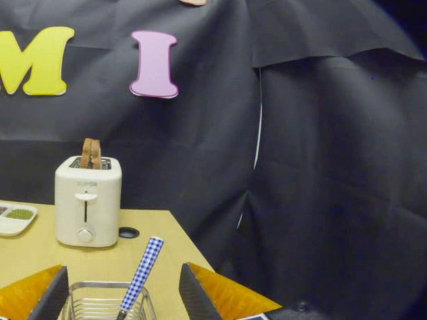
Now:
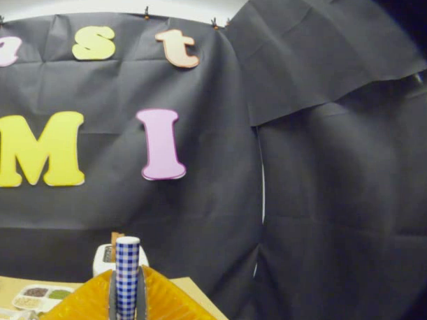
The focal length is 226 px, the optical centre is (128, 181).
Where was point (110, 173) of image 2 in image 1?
[95, 86]
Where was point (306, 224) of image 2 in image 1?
[302, 173]
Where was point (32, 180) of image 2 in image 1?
[10, 89]
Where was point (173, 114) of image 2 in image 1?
[172, 39]
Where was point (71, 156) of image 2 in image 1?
[55, 65]
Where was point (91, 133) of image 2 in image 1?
[81, 46]
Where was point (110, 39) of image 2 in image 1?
out of view
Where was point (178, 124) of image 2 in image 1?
[176, 48]
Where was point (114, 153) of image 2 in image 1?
[102, 67]
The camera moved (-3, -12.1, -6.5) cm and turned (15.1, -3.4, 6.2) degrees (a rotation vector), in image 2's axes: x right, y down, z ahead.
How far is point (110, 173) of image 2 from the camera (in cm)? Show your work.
Same point in image 1: (95, 86)
Lens distortion: too large to triangulate
Depth: about 81.0 cm
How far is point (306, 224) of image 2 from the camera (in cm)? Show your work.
Same point in image 1: (302, 173)
Lens distortion: too large to triangulate
Depth: about 59.0 cm
